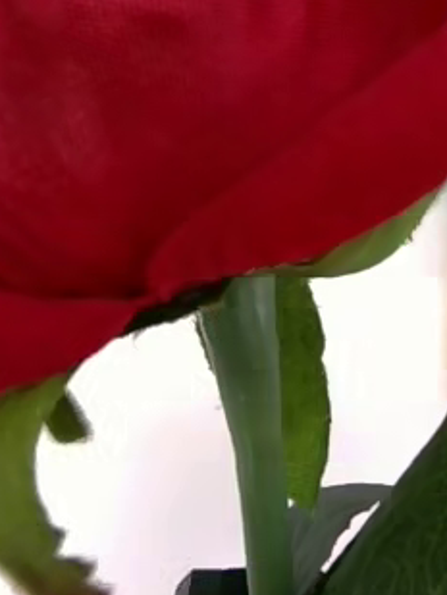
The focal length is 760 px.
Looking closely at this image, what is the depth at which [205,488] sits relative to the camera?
0.339m

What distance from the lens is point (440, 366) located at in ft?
1.278

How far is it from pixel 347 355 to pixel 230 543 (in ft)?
0.333

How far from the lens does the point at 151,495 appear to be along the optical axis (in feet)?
1.082

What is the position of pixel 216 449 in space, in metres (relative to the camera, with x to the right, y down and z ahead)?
(-0.002, 0.066, 0.342)

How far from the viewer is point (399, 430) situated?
37.7 cm

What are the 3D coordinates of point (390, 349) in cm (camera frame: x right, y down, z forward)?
(8.4, 2.6, 37.9)

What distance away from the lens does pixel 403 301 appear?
1.263 ft

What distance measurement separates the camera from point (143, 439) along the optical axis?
0.331m

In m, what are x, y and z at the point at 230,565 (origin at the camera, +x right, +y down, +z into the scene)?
(0.004, 0.115, 0.340)

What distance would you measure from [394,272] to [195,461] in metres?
0.138

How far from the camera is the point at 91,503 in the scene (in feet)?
1.053

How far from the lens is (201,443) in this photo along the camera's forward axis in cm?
34.0

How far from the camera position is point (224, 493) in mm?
341
